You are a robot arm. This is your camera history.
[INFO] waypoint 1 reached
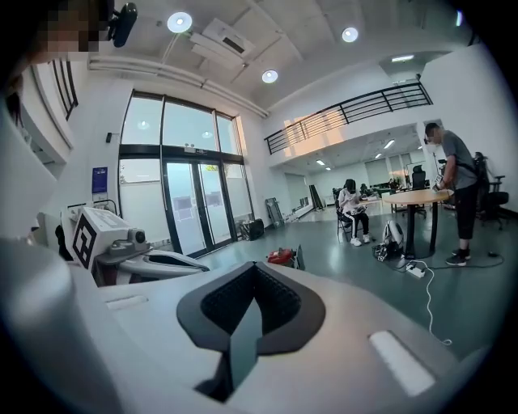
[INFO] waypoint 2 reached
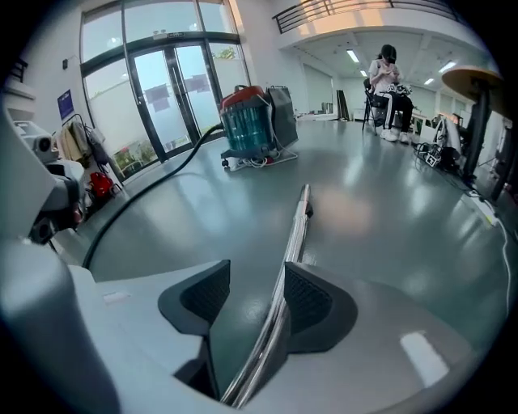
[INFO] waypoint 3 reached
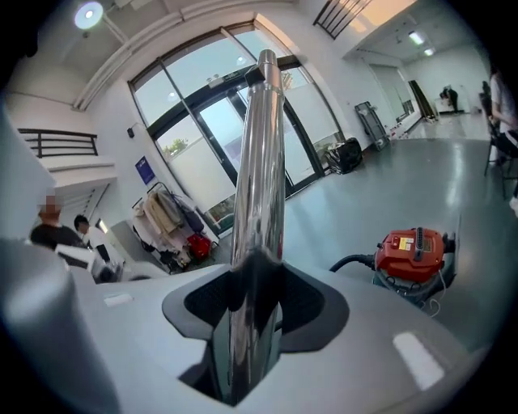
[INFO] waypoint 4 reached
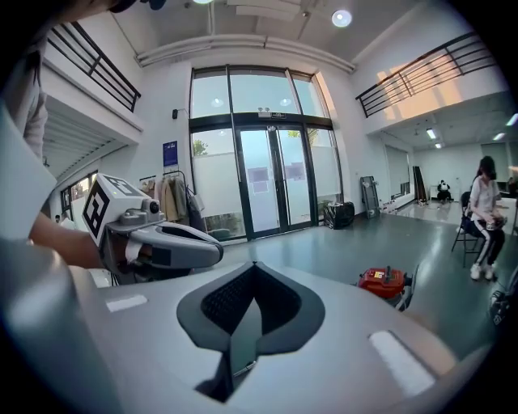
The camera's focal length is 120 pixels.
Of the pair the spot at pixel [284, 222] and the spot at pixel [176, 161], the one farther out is the spot at pixel [284, 222].
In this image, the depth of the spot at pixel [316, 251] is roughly 1.75 metres.
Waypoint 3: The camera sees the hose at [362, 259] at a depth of 0.50 metres.
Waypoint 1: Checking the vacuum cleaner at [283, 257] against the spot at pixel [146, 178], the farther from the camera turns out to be the spot at pixel [146, 178].
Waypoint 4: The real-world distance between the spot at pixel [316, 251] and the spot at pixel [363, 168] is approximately 2.83 metres.
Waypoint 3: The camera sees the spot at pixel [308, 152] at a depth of 2.34 metres.
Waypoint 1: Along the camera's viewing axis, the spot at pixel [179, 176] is 2.66 metres out.
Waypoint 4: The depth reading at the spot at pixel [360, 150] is 2.68 metres.
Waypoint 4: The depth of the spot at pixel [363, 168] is 2.72 metres.
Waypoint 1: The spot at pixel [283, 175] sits 5.81 metres from the camera.
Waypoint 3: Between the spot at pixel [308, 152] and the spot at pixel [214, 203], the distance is 2.19 metres.
